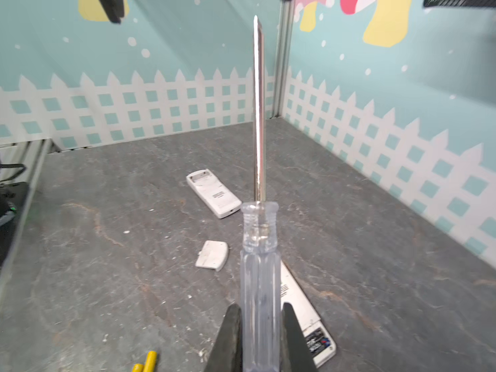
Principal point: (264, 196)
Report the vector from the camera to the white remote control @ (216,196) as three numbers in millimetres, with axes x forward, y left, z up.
(464, 92, -7)

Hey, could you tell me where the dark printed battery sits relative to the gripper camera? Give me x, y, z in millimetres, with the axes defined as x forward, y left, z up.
(276, -71, -172)

